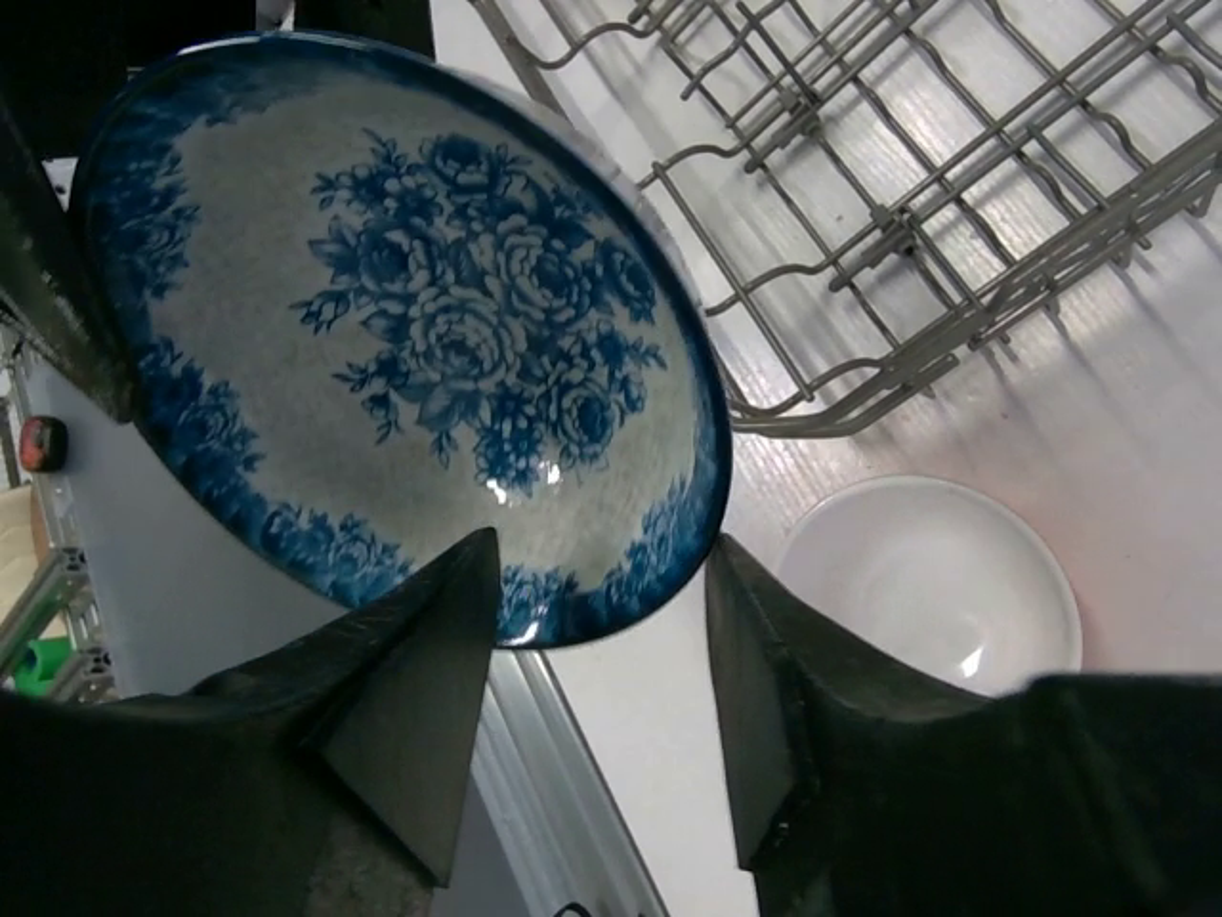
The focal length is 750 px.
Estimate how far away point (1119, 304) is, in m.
0.303
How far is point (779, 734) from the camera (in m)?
0.071
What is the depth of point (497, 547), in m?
0.150
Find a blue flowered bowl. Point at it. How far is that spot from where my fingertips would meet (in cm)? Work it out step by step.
Where the fingertips would meet: pixel (599, 548), depth: about 14.9 cm
Blue flowered bowl: pixel (409, 333), depth: about 15.0 cm
Ahead = object depth - fingertip depth = 15.0 - 14.9 = 0.1 cm
Right of the fingertips: about -3.8 cm
Down from the fingertips: about -4.3 cm
Straight-line distance = sqrt(ahead^2 + right^2 + down^2) = sqrt(0.1^2 + (-3.8)^2 + (-4.3)^2) = 5.7 cm
